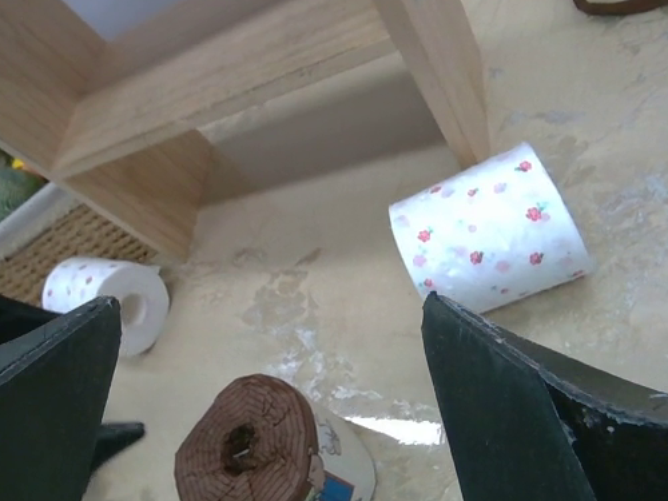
Q1. For a time-of-flight sensor at the lens, would the cream-wrapped roll located at x=490, y=237 or the small white roll located at x=80, y=279 return its echo later? Answer the small white roll located at x=80, y=279 or the cream-wrapped roll located at x=490, y=237.
A1. The small white roll

Q2. Split the photo with one vertical cut so the small white roll located at x=80, y=279 and the cream-wrapped roll located at x=490, y=237 land in different parts: is the small white roll located at x=80, y=279 in the right or left part?
A2. Left

Q3. If the small white roll located at x=80, y=279 were exchanged with the cream-wrapped roll located at x=490, y=237, would the small white roll located at x=80, y=279 have to travel rightward in the camera's view?
A3. Yes

